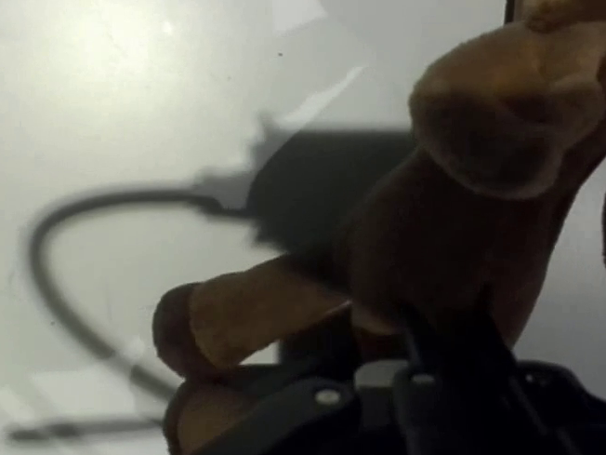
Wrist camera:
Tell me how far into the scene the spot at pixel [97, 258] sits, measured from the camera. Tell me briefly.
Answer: Around 0.234 m.
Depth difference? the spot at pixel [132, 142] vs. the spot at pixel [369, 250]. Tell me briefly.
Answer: 0.060 m.
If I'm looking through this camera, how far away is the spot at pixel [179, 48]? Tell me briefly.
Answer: Somewhere near 0.225 m.
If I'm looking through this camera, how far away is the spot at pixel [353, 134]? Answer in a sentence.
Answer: The depth is 0.233 m.
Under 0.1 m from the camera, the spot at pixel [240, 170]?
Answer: Nope
